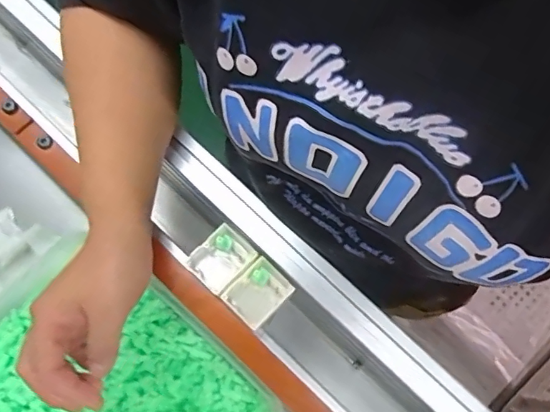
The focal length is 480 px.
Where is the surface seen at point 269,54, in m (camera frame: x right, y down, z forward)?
(-0.002, -0.075, 0.248)

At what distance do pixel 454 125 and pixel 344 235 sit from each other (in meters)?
0.137

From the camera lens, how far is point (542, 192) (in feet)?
0.676

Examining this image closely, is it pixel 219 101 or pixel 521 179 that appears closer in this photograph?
pixel 521 179

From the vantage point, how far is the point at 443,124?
0.221m

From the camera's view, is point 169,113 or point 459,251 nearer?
point 459,251

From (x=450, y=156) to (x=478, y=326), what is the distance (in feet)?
2.248

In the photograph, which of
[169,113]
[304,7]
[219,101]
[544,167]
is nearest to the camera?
[544,167]

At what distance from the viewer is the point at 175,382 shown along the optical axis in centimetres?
40.4

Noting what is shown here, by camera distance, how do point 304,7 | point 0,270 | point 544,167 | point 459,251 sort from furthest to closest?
point 0,270, point 459,251, point 304,7, point 544,167

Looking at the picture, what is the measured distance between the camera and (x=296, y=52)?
9.54 inches

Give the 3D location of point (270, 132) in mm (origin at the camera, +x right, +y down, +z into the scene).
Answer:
(-2, -41, 276)

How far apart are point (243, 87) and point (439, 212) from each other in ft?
0.412

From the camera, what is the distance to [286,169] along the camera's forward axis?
296 mm

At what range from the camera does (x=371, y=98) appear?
226 mm

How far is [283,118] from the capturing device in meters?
0.266

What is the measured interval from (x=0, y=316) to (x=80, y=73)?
21.3 centimetres

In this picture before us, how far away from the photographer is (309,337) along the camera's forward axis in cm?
52.5

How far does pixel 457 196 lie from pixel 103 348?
23.2cm

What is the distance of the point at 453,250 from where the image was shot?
25.5 centimetres

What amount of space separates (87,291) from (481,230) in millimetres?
230

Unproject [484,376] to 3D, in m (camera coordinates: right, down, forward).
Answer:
(0.347, 0.284, 0.755)

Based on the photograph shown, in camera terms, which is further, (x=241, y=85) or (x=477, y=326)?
(x=477, y=326)
